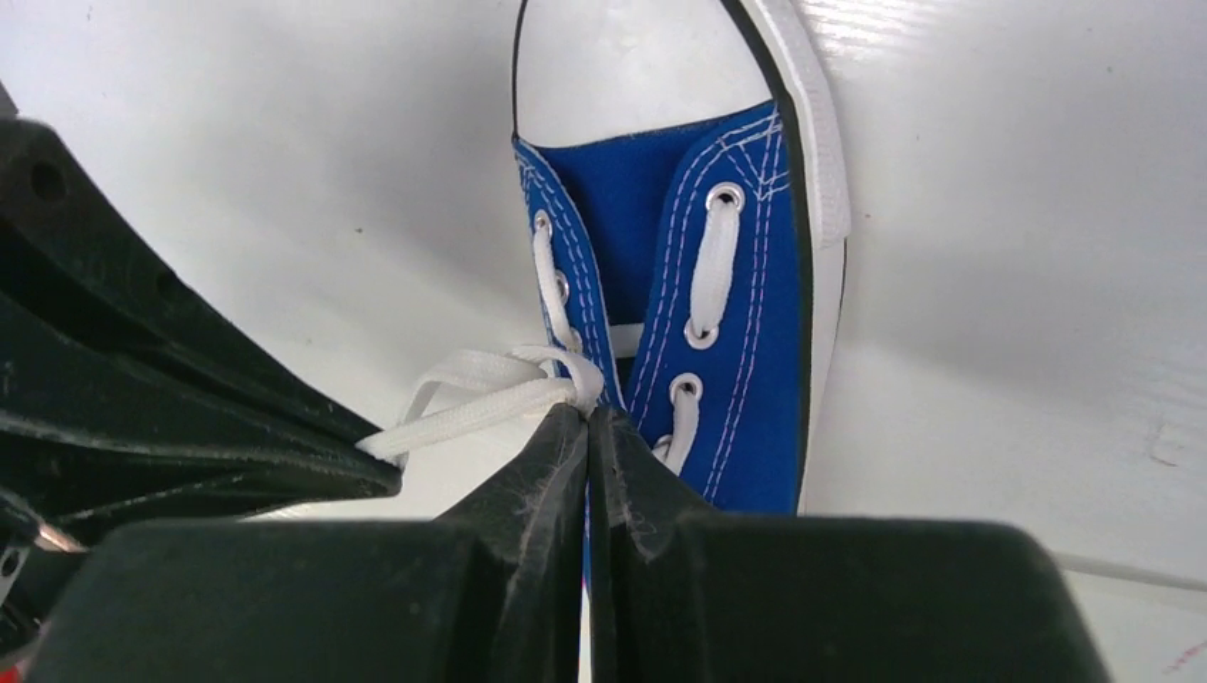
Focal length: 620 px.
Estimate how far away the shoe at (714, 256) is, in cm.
17.2
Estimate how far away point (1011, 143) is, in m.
0.153
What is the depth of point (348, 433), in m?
0.168
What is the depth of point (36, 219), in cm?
11.4
